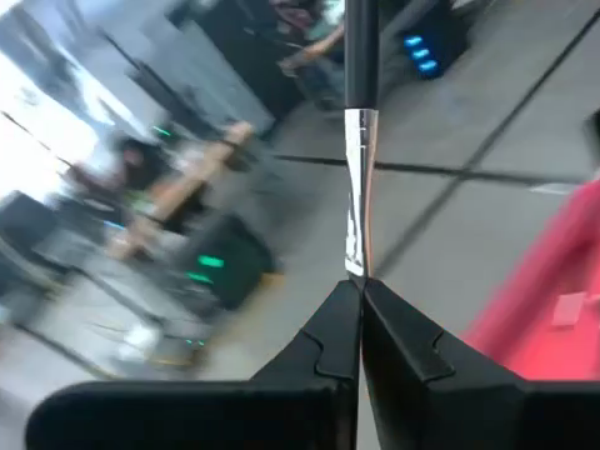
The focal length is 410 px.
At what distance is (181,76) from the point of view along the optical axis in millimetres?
3480

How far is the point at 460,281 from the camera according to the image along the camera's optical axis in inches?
64.91

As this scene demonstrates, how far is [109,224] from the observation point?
8.907ft

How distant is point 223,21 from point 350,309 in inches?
155.36

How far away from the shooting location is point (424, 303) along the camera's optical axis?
66.88 inches

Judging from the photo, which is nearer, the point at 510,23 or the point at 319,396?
the point at 319,396

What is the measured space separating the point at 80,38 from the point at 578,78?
11.386 ft

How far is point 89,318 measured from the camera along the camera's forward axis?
2710 millimetres

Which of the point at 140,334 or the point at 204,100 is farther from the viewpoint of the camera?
the point at 204,100

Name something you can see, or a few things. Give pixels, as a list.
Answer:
- silver ferrule [355, 244]

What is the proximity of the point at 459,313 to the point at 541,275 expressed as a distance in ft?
3.881

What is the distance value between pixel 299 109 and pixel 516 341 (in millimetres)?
3673

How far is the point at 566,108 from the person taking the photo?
79.75 inches

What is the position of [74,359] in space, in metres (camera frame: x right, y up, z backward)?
(-1.424, -0.852, -2.632)

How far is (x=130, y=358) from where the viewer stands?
258.7cm

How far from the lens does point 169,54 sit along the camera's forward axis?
11.306 feet

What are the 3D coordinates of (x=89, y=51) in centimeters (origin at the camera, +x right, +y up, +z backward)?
(-163.6, 134.9, -325.5)

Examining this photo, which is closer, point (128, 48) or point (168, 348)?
point (168, 348)
